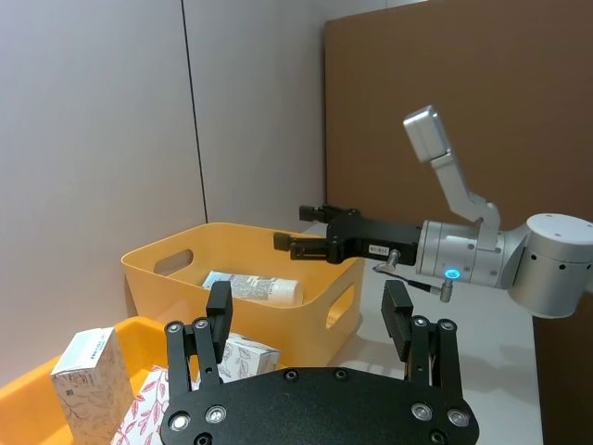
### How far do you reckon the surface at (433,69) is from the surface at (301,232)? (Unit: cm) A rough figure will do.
48 cm

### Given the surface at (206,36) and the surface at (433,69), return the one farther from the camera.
The surface at (433,69)

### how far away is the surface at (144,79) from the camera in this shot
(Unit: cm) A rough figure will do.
49 cm

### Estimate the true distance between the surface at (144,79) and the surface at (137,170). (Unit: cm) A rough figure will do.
12 cm

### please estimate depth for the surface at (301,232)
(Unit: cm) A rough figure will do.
94 cm

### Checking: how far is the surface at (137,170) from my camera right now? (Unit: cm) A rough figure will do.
50 cm

